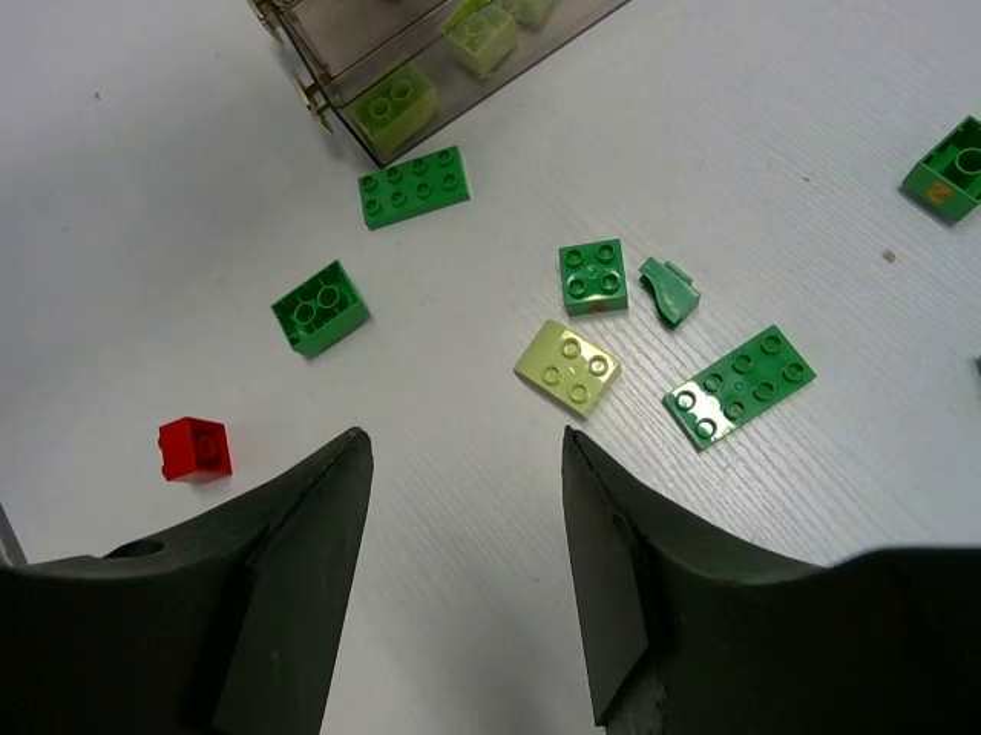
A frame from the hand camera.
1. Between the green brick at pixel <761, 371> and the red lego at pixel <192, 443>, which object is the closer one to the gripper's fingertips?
the green brick
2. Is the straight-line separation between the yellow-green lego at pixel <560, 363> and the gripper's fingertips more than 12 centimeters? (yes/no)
yes
